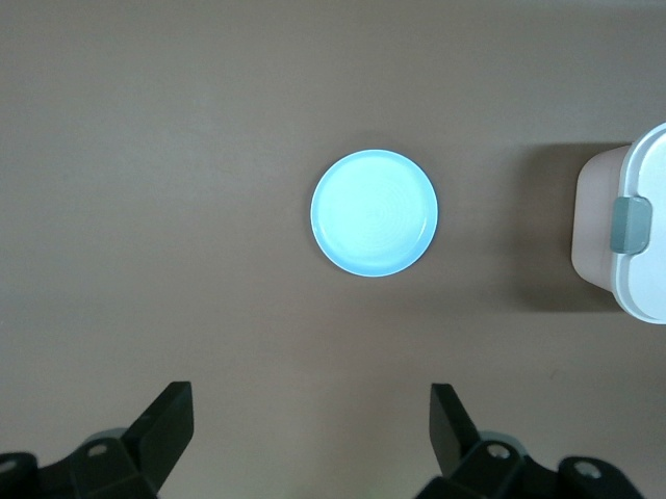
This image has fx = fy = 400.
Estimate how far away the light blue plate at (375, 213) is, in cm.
58.4
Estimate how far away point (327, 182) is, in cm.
59.0
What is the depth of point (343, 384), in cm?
64.9
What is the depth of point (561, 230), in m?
0.614
